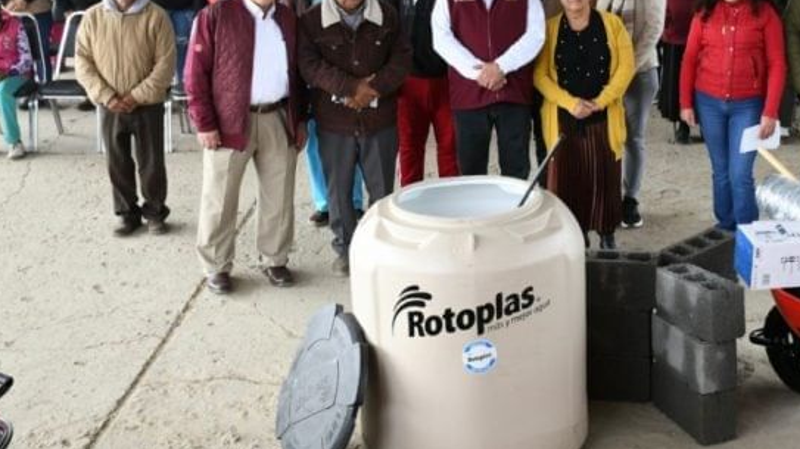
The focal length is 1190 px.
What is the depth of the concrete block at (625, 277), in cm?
513.7
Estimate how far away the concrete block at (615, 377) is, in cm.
522.7
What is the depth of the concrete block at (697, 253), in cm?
542.6
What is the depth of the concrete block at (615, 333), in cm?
516.8
